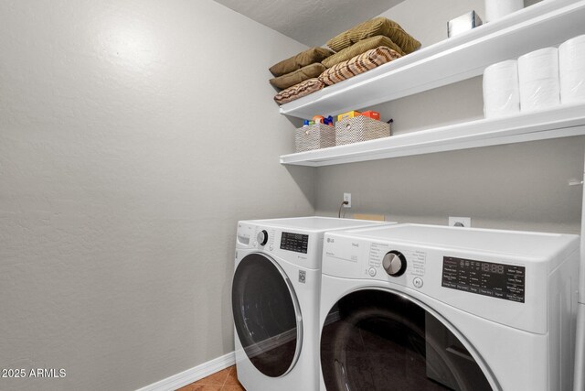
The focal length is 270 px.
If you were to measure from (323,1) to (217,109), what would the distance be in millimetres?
903

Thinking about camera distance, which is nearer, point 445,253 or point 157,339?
point 445,253

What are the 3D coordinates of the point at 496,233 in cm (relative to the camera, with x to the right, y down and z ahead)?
(75, 14, 98)

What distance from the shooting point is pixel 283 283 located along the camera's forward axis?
45.1 inches

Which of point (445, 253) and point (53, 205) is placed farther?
point (53, 205)

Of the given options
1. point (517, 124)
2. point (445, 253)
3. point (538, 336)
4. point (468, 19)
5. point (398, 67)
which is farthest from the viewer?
point (398, 67)

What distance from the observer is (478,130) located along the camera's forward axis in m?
1.05

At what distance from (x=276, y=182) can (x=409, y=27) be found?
4.14 feet

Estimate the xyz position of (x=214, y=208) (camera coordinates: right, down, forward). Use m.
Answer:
(-0.47, 0.08, 1.62)

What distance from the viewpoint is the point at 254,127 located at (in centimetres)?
181

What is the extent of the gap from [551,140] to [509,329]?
0.99 m

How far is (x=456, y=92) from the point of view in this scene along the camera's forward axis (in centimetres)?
140

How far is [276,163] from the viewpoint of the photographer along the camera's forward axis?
75.9 inches

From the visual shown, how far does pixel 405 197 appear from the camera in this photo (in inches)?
63.0

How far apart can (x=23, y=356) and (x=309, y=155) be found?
1643 mm

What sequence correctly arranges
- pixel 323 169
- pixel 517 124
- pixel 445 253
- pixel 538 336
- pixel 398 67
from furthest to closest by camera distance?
pixel 323 169
pixel 398 67
pixel 517 124
pixel 445 253
pixel 538 336

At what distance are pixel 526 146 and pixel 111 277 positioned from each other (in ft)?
6.55

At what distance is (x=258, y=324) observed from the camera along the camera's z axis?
132 cm

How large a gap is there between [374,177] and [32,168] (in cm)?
174

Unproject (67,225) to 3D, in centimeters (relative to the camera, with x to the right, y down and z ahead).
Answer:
(-99, 13, 119)

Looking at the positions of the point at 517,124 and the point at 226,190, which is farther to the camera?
the point at 226,190

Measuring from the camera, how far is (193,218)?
1.54 m

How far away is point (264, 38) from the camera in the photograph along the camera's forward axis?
73.4 inches
